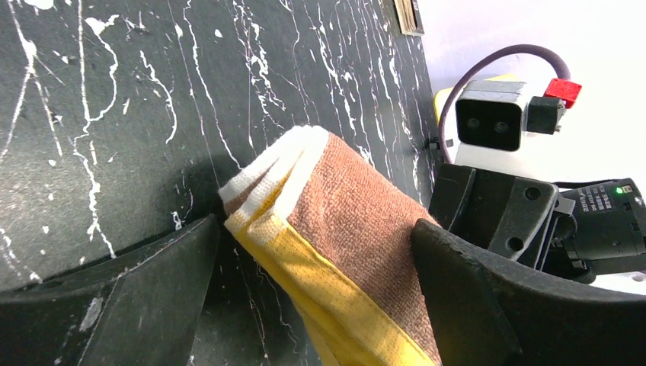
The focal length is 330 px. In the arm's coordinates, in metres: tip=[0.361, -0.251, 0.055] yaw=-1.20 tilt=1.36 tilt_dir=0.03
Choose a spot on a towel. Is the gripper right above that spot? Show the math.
Towel: pixel (321, 220)
Where the gripper would land: (312, 227)
Gap right in the image: about -0.017 m (as if seen from straight overhead; perspective puts the point's pixel right of the landing spot)
Gap up in the image: about -0.001 m
Image right, in the arm's axes = (cos(yaw), sin(yaw)) = (cos(-1.20), sin(-1.20)) = (0.362, -0.932)
Image up, in the arm's axes = (-sin(yaw), cos(yaw)) = (0.932, 0.362)
Move = gap right * image right + gap up * image up = -0.017 * (0.362, -0.932) + (-0.001) * (0.932, 0.362) = (-0.007, 0.015) m
New position = tip + move = (0.361, -0.251) + (-0.007, 0.015) = (0.354, -0.236) m
Distance to move = sqrt((-0.007)^2 + 0.015^2) = 0.017 m
Lined up (within 0.02 m)? 0.017 < 0.02, so yes
